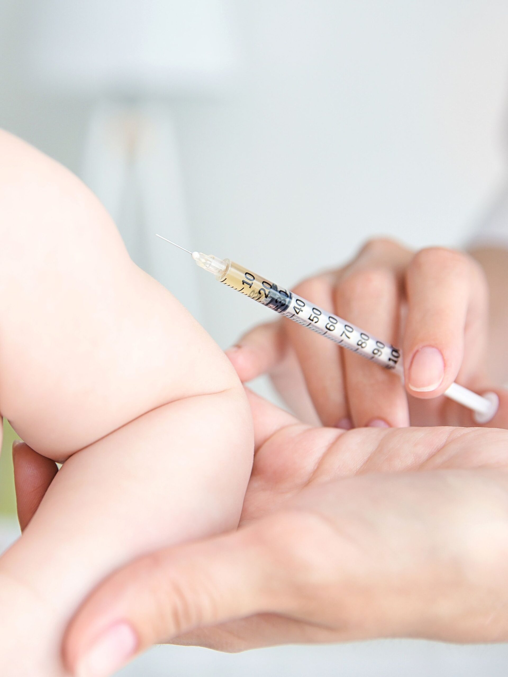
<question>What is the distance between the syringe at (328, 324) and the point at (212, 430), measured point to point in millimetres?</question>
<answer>67 millimetres</answer>
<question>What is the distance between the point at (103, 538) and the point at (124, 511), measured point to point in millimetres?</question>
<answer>7 millimetres</answer>
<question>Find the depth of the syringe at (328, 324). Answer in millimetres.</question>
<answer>257 millimetres</answer>
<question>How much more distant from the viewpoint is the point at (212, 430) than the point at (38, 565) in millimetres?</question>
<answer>28 millimetres</answer>
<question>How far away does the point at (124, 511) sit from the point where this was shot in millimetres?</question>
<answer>183 millimetres</answer>
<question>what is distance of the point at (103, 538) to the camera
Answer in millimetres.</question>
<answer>178 millimetres</answer>
